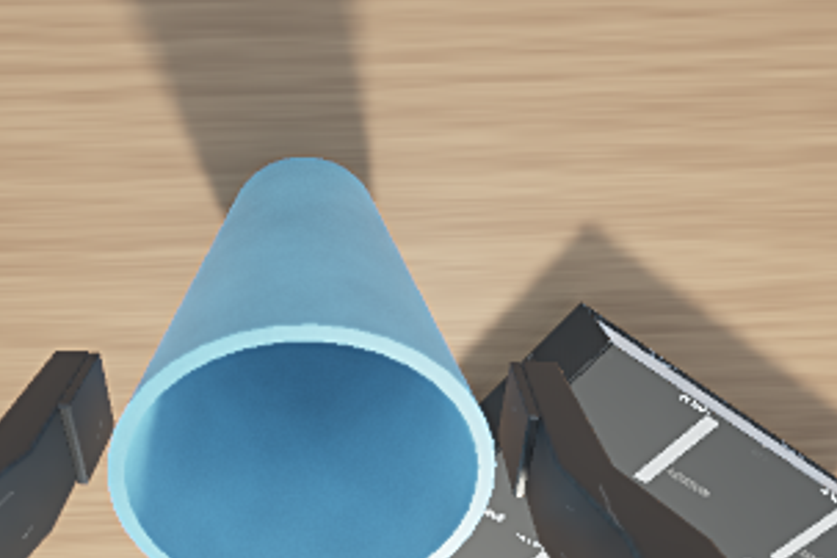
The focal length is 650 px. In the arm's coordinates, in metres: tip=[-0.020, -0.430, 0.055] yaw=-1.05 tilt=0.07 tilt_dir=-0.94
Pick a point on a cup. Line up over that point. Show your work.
Cup: at (308, 421)
Spot straight below the gripper: (304, 236)
Gap right in the image: about 0.000 m
Gap up in the image: about -0.026 m
Image right, in the arm's axes = (cos(yaw), sin(yaw)) = (cos(-1.05), sin(-1.05)) = (0.498, -0.867)
Image up, in the arm's axes = (-sin(yaw), cos(yaw)) = (0.867, 0.498)
Move = gap right * image right + gap up * image up = 0.000 * (0.498, -0.867) + (-0.026) * (0.867, 0.498) = (-0.023, -0.013) m
Target = tip + move = (-0.020, -0.430) + (-0.023, -0.013) = (-0.043, -0.443) m
Distance to move = sqrt((-0.023)^2 + (-0.013)^2) = 0.026 m
Lined up to begin with (within 0.02 m)? 0.026 >= 0.02, so no
